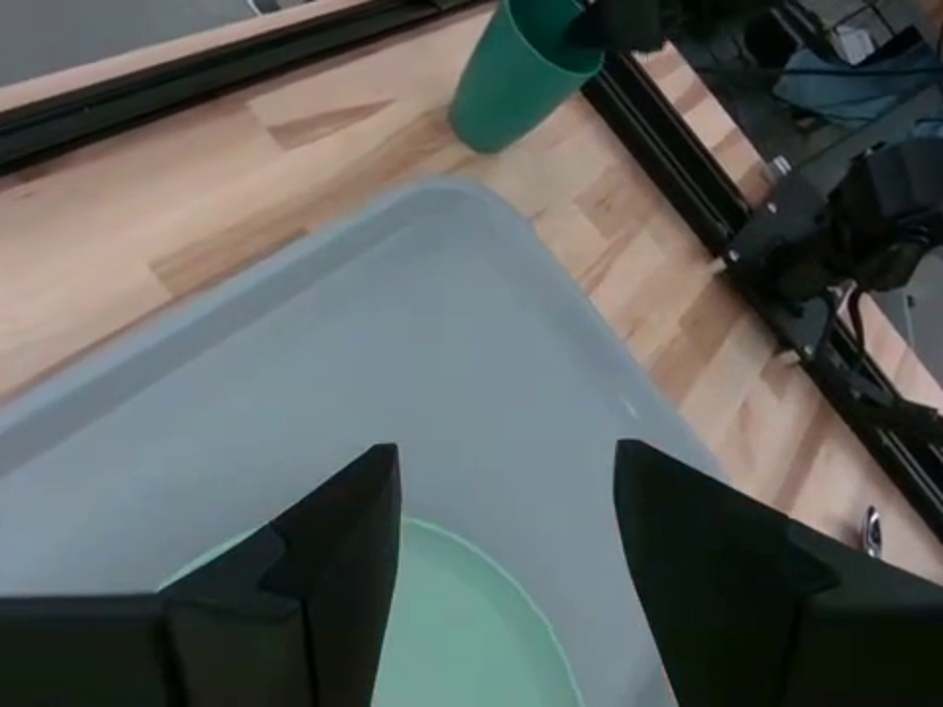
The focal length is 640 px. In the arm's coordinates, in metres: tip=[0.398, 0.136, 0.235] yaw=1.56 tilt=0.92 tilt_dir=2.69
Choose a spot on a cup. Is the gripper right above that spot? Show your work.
Cup: at (527, 69)
Going straight down, the gripper lands at: (222, 595)
Error right in the image ≈ 0.123 m
Error up in the image ≈ 0.317 m
Image right, in the arm's axes = (cos(yaw), sin(yaw)) = (cos(1.56), sin(1.56)) = (0.011, 1.000)
Image up, in the arm's axes = (-sin(yaw), cos(yaw)) = (-1.000, 0.011)
Move = error right · image right + error up · image up = 0.123 · (0.011, 1.000) + 0.317 · (-1.000, 0.011) = (-0.316, 0.126) m
Target = tip + move = (0.398, 0.136) + (-0.316, 0.126) = (0.082, 0.262) m
Length of the move = √((-0.316)² + 0.126²) = 0.340 m
Lined up (within 0.02 m)? 0.340 ≥ 0.02, so no
